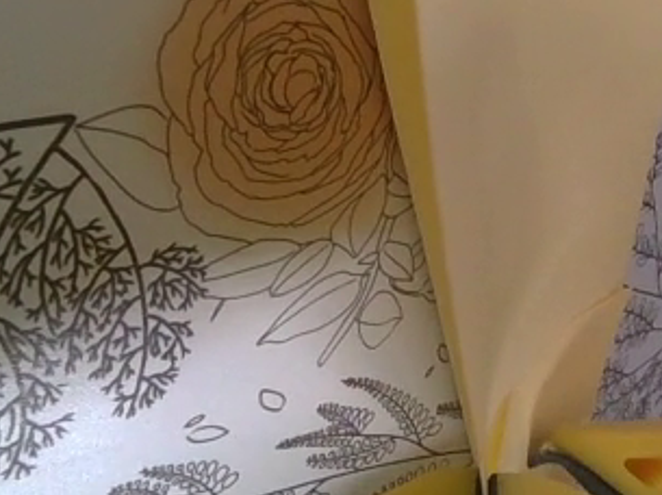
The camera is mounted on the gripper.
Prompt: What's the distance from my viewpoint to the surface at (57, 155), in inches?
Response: 3.8 inches

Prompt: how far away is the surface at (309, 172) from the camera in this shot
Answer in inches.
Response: 4.5 inches

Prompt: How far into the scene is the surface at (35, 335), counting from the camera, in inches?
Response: 4.0 inches

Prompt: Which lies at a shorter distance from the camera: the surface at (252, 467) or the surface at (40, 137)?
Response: the surface at (40, 137)

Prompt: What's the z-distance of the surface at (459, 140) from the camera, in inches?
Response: 4.6 inches

